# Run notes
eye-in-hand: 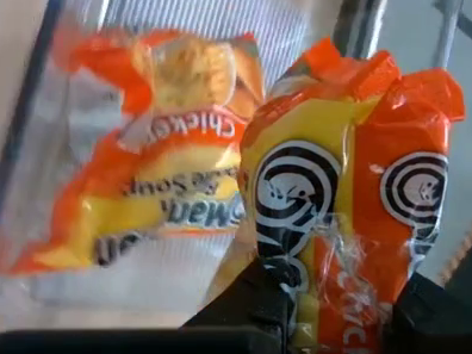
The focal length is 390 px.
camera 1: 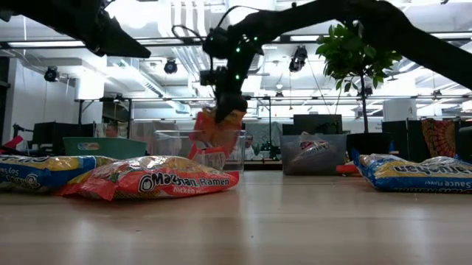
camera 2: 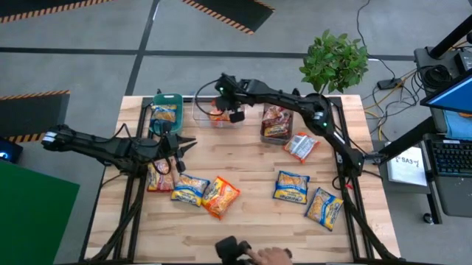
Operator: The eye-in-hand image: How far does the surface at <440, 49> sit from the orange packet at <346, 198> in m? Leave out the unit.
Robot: 0.291
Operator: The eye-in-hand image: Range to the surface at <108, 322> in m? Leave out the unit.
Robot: 0.216
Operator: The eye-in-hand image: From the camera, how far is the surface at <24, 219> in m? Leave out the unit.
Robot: 0.196
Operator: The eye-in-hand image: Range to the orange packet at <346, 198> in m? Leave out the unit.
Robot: 0.069
